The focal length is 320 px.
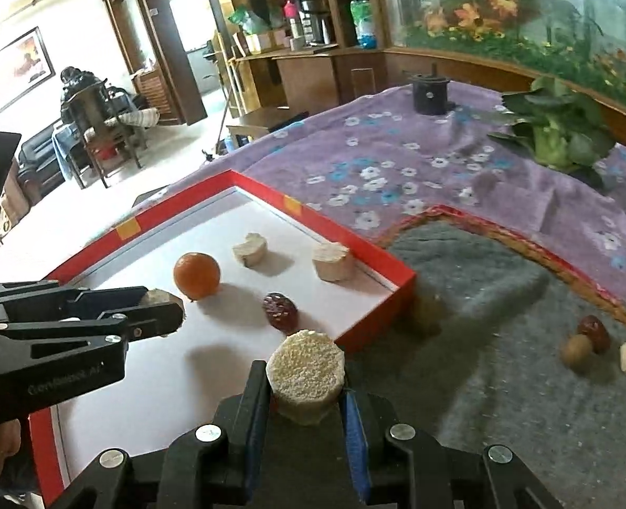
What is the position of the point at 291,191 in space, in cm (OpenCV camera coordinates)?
(-2.3, -6.9, 35.0)

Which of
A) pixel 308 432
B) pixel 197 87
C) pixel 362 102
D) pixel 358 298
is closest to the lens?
pixel 308 432

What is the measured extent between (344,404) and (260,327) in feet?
0.394

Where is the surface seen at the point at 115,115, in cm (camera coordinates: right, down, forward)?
(-176.6, -133.5, 236.8)

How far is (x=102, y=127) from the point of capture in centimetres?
231.9

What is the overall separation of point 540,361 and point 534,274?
2.68 inches

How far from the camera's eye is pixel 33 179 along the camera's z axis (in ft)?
9.357

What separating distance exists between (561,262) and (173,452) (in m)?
0.276

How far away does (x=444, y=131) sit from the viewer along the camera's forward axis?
41.6 cm

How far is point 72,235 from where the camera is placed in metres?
2.034

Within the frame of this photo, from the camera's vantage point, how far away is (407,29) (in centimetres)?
115.5

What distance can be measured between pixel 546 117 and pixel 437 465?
401 mm

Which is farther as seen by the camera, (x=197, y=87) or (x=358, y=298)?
(x=197, y=87)

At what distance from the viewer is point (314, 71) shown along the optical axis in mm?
1431

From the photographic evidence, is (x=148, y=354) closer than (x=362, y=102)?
Yes

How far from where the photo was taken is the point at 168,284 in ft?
0.835

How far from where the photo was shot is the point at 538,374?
6.01 inches

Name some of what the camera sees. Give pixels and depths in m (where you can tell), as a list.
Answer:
- purple floral cloth [400,162]: 0.361 m
- round pale slice [306,380]: 0.099 m
- grey mat [478,389]: 0.155 m
- brown round fruit [576,349]
- black cup [430,92]: 0.452 m
- date [594,330]
